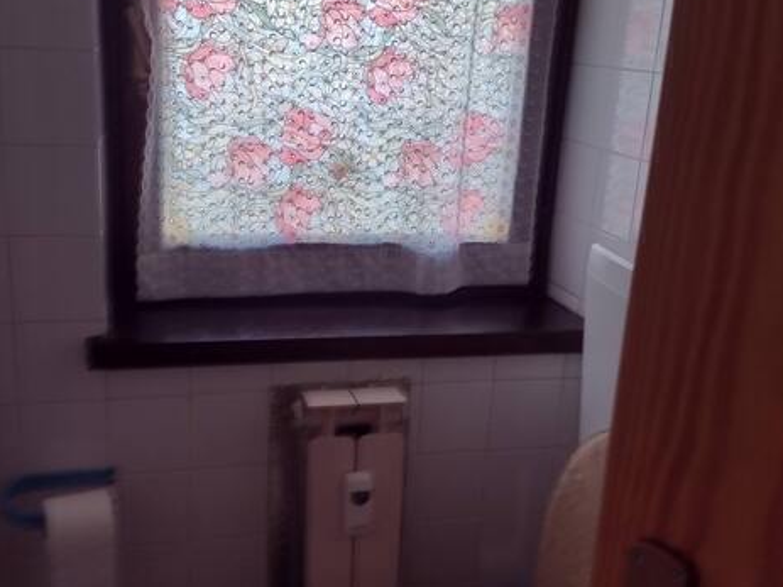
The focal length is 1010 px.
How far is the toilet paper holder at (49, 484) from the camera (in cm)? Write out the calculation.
Opposite edges: (0, 495), (115, 484)
Real size ≈ 17.9 cm
Size in pixels = √((115 − 0)² + (495 − 484)²) = 116 px
Depth = focal length × real size / size in pixels = 1010 × 17.9 / 116 = 155.9 cm
